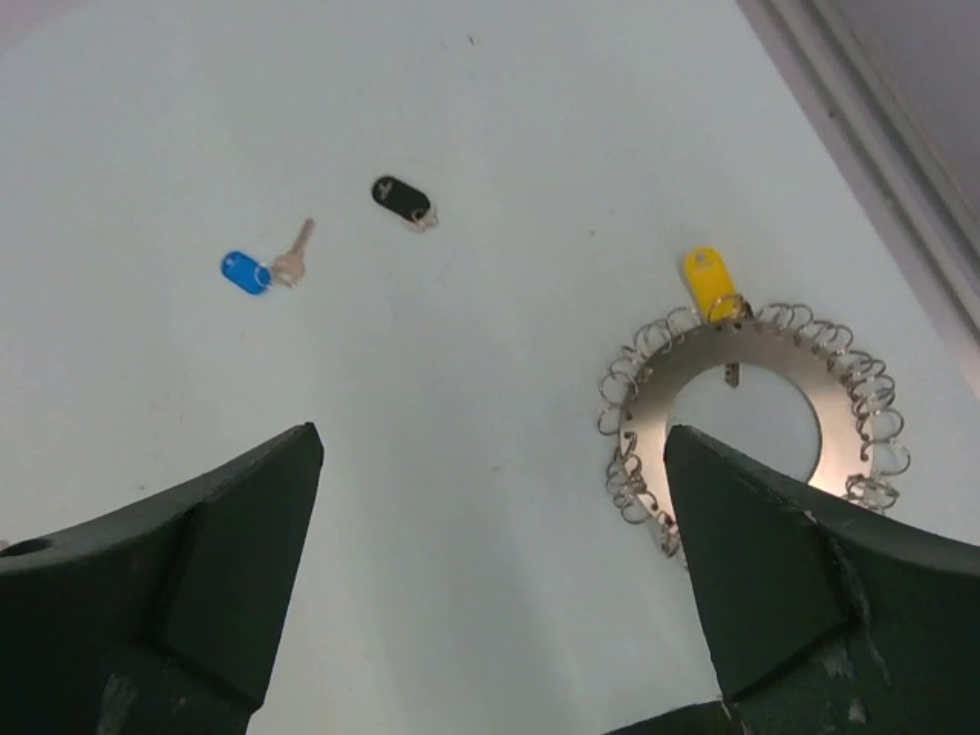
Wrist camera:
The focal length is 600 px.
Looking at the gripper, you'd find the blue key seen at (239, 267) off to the left in this shot.
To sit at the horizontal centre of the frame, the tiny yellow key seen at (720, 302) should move left.
